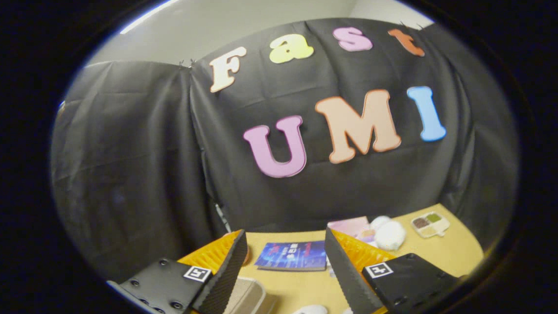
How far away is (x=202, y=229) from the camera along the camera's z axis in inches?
29.85

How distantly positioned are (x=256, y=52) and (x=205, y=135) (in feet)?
2.157

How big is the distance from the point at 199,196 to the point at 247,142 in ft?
1.499

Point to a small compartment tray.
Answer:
(430, 224)

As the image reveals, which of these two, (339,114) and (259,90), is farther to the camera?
(259,90)

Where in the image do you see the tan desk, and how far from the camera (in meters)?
(294, 288), 0.328 meters

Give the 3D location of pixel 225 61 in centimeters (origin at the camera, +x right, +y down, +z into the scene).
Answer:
(-35.0, -71.5, 82.2)

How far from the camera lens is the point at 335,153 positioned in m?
0.695

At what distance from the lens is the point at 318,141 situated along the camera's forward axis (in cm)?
71.4

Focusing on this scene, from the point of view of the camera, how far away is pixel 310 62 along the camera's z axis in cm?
67.0

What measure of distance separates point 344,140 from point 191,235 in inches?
38.04

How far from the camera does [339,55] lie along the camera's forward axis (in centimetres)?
61.1

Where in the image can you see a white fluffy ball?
[388, 234]

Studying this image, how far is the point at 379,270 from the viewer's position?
0.168 feet

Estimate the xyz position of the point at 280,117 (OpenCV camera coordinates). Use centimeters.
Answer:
(0.4, -22.0, 76.3)

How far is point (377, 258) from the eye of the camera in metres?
0.069

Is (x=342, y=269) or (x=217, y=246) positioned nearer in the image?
(x=342, y=269)

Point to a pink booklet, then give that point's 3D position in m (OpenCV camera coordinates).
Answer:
(348, 226), at (0.254, 0.289, 0.500)

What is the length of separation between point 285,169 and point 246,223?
1.561ft

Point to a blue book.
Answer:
[291,255]

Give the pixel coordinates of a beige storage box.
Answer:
(247, 302)

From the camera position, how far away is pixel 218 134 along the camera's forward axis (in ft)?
2.981

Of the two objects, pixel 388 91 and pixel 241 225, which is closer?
pixel 388 91
